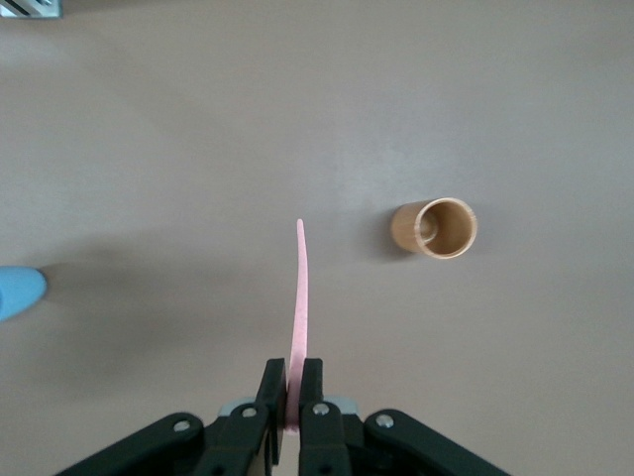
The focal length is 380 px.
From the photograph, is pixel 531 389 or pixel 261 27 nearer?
pixel 261 27

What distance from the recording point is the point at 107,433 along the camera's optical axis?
0.62 m

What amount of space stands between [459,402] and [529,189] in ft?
1.24

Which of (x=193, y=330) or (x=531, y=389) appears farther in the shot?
(x=531, y=389)

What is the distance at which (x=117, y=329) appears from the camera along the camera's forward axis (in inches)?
23.94

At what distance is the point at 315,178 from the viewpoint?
60.9 cm

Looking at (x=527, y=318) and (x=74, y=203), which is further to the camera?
(x=527, y=318)

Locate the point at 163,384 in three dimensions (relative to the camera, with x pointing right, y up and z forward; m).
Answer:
(-0.253, -0.235, 0.619)

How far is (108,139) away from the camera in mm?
585

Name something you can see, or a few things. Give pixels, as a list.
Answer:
- chopstick [299, 298]

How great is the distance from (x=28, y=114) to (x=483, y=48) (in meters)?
0.72

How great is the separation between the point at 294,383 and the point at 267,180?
47.8cm

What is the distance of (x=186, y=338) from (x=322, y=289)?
0.764 ft

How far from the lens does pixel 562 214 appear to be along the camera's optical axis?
638mm

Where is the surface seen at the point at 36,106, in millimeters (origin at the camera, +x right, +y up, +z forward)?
(-430, 201, 575)

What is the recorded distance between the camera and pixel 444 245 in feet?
1.88

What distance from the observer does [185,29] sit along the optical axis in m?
0.58

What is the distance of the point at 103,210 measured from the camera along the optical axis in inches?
23.34
